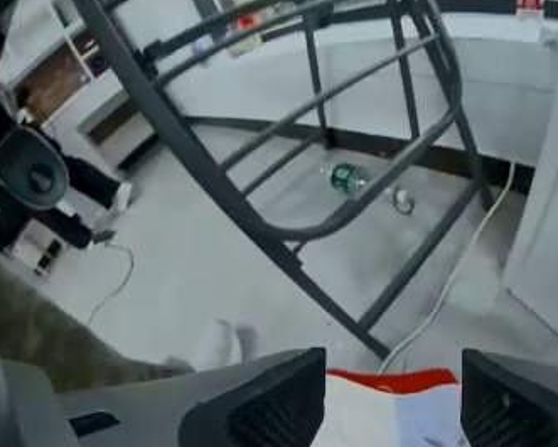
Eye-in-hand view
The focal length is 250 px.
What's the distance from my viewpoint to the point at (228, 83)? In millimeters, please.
Roughly 1299 mm from the viewpoint.
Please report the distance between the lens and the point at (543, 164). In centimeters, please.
I'd estimate 15.6 cm.
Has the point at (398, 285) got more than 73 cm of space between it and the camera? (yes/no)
no
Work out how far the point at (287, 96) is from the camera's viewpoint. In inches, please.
Estimated at 38.3 in.
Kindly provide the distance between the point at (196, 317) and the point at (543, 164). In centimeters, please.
85.2 cm
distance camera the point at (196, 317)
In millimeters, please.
757 mm or so.
